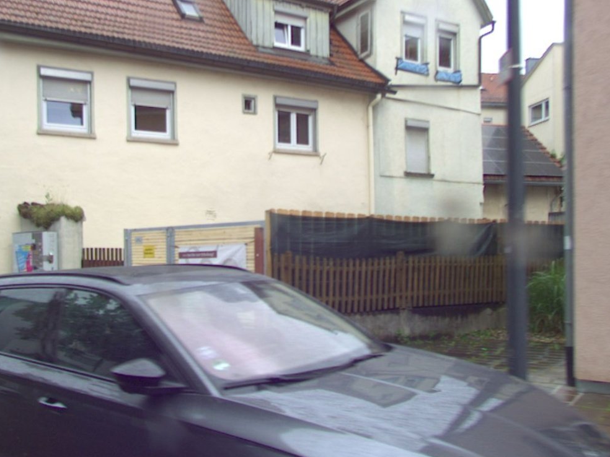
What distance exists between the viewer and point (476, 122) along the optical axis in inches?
752

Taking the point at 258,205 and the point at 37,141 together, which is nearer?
the point at 37,141

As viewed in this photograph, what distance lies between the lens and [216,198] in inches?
549

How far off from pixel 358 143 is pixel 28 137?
824cm

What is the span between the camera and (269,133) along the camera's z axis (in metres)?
14.8

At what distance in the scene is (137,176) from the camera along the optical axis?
42.3 ft

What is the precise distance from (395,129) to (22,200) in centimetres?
997

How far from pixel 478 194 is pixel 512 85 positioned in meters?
15.2

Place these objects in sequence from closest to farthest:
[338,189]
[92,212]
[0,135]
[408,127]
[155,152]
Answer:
[0,135]
[92,212]
[155,152]
[338,189]
[408,127]

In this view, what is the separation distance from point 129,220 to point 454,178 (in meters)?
9.78

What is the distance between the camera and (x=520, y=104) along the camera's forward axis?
168 inches

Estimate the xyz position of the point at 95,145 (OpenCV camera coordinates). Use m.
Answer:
(-4.31, -1.67, 12.39)

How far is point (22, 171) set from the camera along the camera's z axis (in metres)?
11.5

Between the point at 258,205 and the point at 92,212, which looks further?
the point at 258,205

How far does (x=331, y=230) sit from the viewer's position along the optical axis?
9341 mm

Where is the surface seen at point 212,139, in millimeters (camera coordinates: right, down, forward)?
(-2112, -1957, 13953)

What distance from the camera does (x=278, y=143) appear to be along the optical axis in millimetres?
15106

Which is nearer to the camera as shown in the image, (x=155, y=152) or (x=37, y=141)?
(x=37, y=141)

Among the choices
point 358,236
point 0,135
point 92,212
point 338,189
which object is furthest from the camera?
point 338,189

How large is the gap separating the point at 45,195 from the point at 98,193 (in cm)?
109

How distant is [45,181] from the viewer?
11.8 metres

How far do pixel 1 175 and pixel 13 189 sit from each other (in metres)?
0.33

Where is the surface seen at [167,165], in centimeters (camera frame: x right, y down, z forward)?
(-302, -135, 1331)
